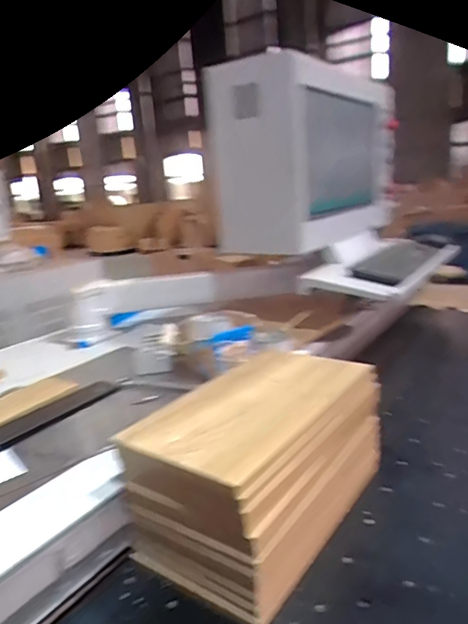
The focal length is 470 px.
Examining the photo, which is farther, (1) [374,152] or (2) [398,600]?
(1) [374,152]

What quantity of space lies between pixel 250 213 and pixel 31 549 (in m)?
0.86

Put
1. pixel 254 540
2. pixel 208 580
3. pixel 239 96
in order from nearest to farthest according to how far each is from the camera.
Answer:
pixel 254 540 < pixel 208 580 < pixel 239 96

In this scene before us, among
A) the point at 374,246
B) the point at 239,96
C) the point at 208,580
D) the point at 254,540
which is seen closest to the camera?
the point at 254,540

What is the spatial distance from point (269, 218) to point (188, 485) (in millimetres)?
742

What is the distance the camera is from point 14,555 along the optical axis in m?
0.50

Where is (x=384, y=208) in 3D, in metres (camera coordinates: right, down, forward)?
(0.418, -0.288, 1.315)

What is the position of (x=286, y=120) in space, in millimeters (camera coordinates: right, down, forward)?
(106, -387, 954)

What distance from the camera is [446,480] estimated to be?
74.0 centimetres

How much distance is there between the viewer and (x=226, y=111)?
1049mm

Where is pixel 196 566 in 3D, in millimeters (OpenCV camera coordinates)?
(-44, 296, 549)

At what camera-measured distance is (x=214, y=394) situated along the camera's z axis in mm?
680

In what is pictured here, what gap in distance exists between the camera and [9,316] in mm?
2115

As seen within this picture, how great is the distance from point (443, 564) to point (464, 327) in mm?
1043

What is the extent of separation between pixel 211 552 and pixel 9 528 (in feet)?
0.78

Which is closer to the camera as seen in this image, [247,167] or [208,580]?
[208,580]

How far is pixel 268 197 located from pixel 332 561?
756mm

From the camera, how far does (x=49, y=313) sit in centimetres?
229.5

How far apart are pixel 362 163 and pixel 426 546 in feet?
3.09

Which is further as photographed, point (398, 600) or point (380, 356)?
point (380, 356)

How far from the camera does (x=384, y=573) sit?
58.1cm

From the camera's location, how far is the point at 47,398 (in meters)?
0.89

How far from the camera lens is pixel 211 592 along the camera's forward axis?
21.34 inches
